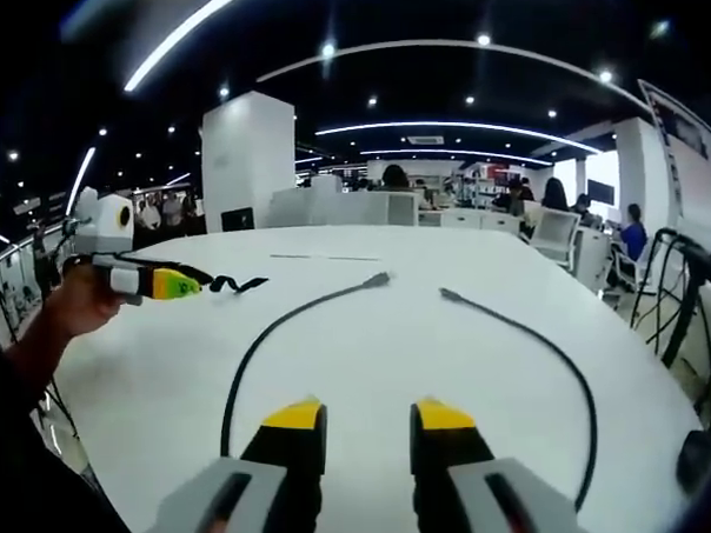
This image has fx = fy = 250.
Please report the distance between the lens and the surface at [414, 214]. Answer in feet. A rough figure will do. Answer in a sentence.
Seen from the camera, the surface at [414, 214] lies at a depth of 6 feet.
Which sits in front relative to the camera, the surface at [274, 326] or the surface at [489, 127]? Answer in a sentence.
Between the surface at [489, 127] and the surface at [274, 326], the nearer to the camera turns out to be the surface at [274, 326].
distance the surface at [274, 326] and the surface at [320, 184]
Answer in feet. A rough figure will do. Answer in a sentence.
A straight line from the surface at [274, 326] to the surface at [320, 184] would be 8 feet long.
Camera-to-surface at [320, 184] range, in feet? A rough figure will do. Answer in a sentence.
The range from the camera to the surface at [320, 184] is 9 feet.
How distant is the surface at [414, 214] from the surface at [404, 144], in feet? A rough figure will do. Answer in a sentence.
Measured point to point, the surface at [404, 144] and the surface at [414, 214] are 16 feet apart.
For the surface at [496, 327] and the surface at [404, 144], which is farther from the camera? Answer in a sentence.
Between the surface at [404, 144] and the surface at [496, 327], the one that lies farther from the camera is the surface at [404, 144].
Any idea how far the surface at [489, 127] is from the surface at [474, 379], in feet? A rough figure will do. Answer in a sentence.
The surface at [489, 127] and the surface at [474, 379] sit about 19 feet from each other.
